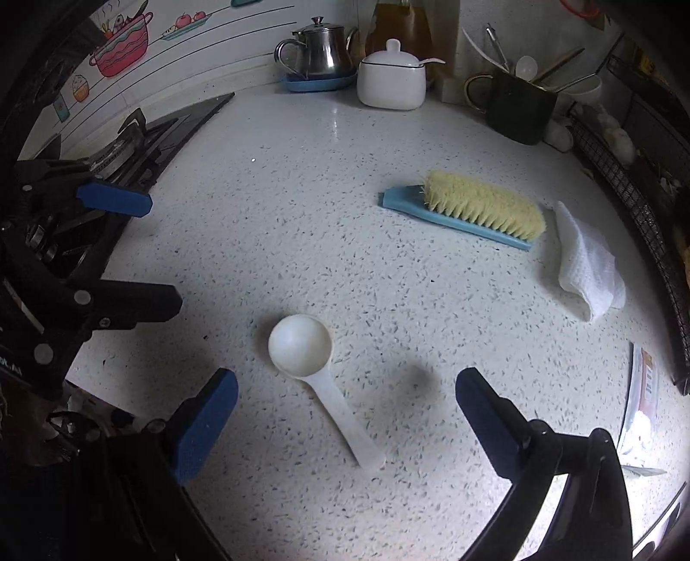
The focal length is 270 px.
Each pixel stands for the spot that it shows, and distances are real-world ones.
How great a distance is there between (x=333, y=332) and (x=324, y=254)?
0.046 meters

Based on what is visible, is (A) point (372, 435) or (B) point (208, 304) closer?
(A) point (372, 435)

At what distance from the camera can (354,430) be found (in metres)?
0.099

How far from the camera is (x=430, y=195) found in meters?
0.139

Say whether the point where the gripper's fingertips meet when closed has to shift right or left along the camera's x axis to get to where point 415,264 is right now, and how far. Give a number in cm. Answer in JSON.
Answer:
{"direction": "right", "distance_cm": 3.6}

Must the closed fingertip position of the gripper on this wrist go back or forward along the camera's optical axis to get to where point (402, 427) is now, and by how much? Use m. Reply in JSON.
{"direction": "back", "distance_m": 0.029}

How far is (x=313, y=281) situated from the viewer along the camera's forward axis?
13.7 cm

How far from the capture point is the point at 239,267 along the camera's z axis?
5.69 inches

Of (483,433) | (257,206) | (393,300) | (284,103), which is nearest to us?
(483,433)

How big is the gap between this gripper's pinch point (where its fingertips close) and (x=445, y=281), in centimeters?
6.7

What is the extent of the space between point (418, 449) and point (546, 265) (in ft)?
0.451

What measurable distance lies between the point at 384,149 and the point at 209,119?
27.6 cm

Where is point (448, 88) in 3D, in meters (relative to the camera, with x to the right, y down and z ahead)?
(0.130, -0.266, 0.246)

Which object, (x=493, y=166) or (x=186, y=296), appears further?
(x=493, y=166)

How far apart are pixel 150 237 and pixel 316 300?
155mm

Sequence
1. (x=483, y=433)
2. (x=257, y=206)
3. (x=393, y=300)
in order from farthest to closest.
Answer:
(x=257, y=206) > (x=393, y=300) > (x=483, y=433)

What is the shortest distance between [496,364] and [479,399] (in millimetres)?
38

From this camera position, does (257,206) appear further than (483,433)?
Yes

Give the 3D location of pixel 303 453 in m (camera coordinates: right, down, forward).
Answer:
(-0.019, 0.067, 0.096)

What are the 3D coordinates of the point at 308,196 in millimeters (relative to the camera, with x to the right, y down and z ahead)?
(-27, -67, 171)

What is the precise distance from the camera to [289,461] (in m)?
0.094

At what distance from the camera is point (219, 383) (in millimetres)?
87

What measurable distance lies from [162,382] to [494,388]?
16.9 centimetres

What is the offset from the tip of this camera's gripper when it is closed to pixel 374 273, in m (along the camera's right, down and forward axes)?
(0.013, -0.048, 0.009)

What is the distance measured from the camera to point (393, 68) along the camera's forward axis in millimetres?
196

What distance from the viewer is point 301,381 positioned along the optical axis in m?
0.112

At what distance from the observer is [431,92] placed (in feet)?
0.938
